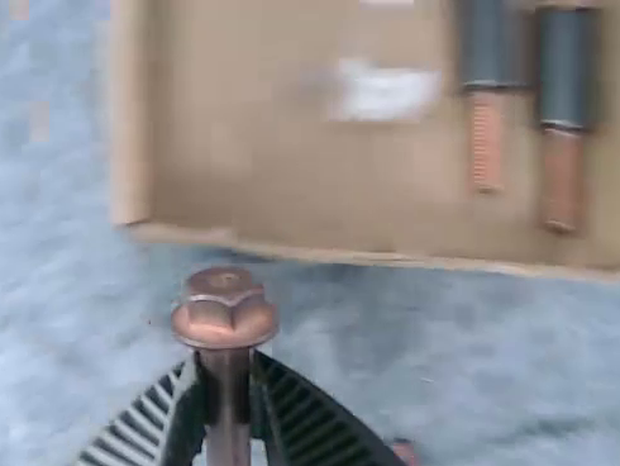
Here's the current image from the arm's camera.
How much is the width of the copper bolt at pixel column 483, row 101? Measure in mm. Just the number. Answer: 10
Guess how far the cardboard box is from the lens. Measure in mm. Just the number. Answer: 193
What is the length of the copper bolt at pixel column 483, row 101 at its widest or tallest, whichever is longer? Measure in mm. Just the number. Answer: 32
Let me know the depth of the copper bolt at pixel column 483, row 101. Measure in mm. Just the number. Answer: 189
